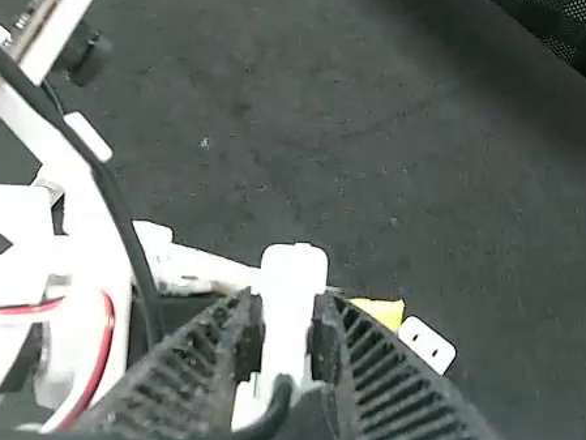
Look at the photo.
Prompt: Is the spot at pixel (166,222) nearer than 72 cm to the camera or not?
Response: Yes.

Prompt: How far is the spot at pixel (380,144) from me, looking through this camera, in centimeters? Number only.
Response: 36.4

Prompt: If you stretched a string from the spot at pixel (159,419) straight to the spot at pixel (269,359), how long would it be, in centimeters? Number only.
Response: 3.8

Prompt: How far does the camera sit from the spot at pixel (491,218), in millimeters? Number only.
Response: 343

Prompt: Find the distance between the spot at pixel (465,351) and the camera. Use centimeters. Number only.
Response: 29.8

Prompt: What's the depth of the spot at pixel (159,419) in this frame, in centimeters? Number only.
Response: 9.0

